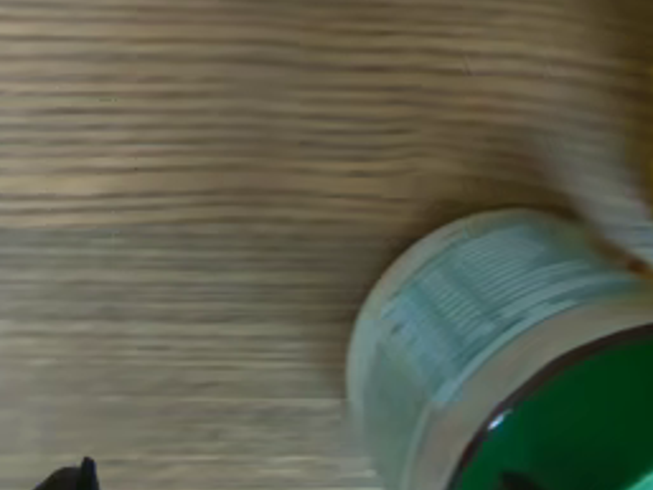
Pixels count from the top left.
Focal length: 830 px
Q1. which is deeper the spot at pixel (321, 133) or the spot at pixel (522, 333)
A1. The spot at pixel (321, 133), it's more distant.

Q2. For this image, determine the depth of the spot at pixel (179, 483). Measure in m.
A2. I'd estimate 0.181 m.

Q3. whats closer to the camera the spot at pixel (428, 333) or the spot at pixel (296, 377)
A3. Pretty sure it's the spot at pixel (428, 333).

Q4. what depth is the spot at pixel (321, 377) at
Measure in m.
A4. That's 0.180 m.

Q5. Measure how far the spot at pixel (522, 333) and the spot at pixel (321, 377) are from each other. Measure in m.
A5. Straight line: 0.058 m.

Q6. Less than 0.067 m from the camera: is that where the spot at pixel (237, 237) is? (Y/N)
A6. N

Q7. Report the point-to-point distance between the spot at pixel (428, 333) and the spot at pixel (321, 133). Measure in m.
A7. Estimated: 0.044 m.

